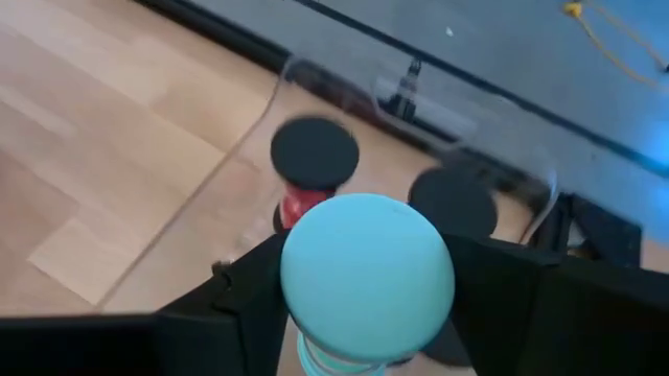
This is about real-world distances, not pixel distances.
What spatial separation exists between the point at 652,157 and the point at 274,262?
216.8 centimetres

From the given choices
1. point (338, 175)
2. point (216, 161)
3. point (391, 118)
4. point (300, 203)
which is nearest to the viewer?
point (338, 175)

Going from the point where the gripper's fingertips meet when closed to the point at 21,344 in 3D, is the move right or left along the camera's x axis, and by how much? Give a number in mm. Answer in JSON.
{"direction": "left", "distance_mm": 42}

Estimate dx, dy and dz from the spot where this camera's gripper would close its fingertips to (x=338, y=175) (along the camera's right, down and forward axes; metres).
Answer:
(-0.008, -0.024, 0.059)

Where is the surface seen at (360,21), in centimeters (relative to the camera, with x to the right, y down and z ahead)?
(13.8, -85.7, 175.7)

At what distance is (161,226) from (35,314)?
87 millimetres

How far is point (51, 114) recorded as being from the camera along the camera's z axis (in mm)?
278

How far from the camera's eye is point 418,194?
0.170 meters

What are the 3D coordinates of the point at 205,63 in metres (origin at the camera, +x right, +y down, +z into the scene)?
(-0.124, -0.120, 0.329)

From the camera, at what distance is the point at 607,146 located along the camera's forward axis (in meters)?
1.597

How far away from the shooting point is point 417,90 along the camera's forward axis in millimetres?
313

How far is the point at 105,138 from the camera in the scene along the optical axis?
27.5 centimetres

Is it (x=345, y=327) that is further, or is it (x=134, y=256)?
(x=134, y=256)

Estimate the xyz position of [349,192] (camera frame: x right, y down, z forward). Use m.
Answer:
(0.013, 0.005, 0.283)

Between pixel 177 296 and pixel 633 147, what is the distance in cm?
209.7

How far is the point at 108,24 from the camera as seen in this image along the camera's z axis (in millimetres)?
335

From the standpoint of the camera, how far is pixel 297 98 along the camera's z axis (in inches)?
12.76

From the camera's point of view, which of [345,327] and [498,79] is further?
[498,79]

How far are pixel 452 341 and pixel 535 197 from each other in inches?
8.33

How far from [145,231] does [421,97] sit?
0.834ft

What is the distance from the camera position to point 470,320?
0.266ft

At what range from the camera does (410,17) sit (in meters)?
1.835

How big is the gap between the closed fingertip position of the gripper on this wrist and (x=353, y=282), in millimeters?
27

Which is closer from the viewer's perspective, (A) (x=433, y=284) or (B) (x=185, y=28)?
(A) (x=433, y=284)

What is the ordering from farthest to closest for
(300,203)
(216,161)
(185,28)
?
(185,28)
(216,161)
(300,203)

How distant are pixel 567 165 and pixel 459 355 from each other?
1693mm

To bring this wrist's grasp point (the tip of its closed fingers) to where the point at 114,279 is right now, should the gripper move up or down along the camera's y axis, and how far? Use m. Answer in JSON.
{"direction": "down", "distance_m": 0.044}
